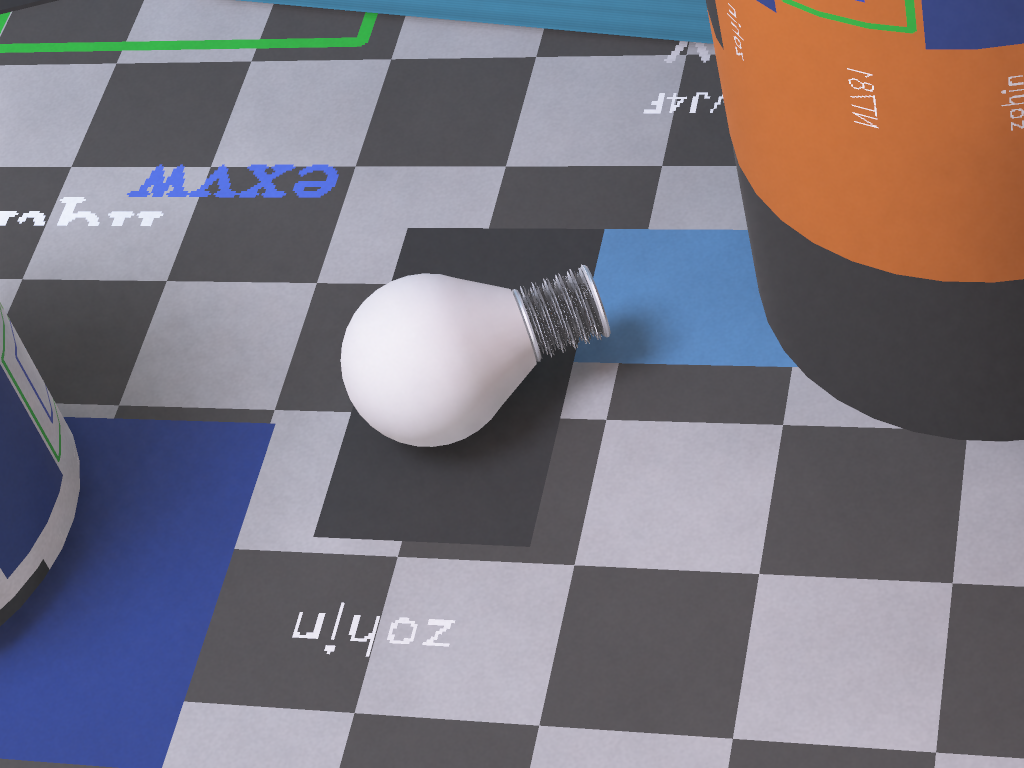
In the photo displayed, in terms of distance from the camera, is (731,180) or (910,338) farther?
(731,180)

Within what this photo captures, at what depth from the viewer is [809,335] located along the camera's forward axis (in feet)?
1.300

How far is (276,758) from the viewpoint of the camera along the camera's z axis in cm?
37.8

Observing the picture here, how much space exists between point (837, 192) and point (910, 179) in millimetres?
14

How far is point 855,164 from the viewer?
0.351 m

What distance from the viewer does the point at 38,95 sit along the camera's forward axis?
50.1cm

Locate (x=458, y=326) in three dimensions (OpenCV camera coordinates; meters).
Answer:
(-0.009, -0.010, 0.395)

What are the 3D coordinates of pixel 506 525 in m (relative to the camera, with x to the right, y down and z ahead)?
(-0.001, 0.024, 0.400)

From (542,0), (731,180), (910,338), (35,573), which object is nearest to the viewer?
(910,338)

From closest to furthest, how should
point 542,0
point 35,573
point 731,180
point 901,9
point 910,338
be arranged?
1. point 901,9
2. point 910,338
3. point 35,573
4. point 731,180
5. point 542,0

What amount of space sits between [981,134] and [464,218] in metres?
0.138

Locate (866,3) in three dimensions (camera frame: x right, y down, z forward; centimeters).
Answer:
(4.9, -5.3, 32.3)

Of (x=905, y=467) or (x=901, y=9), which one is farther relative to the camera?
(x=905, y=467)

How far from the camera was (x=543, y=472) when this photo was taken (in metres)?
0.406

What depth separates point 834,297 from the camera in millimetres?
380

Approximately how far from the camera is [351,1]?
1.622 feet

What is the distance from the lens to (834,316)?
38.4 cm

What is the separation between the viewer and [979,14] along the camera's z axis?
0.319 m

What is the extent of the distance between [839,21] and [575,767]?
123 millimetres

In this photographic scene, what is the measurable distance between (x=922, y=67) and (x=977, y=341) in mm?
60

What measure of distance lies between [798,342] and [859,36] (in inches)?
3.32
